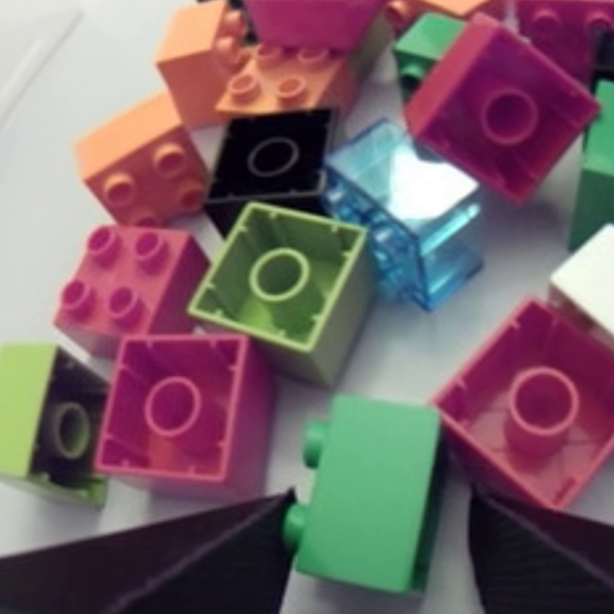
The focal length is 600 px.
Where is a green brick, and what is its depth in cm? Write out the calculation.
Position in the image: (362, 533)
Endpoints: (351, 582), (381, 400)
Span in the image = √((381 - 351)² + (582 - 400)²) = 184 px
True span ≈ 3.1 cm
Depth = focal length · true span / span in the image = 600 · 3.1 / 184 = 10.1 cm
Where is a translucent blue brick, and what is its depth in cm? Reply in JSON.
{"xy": [396, 193], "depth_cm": 12.1}
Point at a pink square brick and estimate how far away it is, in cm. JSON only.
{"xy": [191, 401], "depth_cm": 12.5}
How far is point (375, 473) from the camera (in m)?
0.097
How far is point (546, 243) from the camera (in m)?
0.147
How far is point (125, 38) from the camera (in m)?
0.227
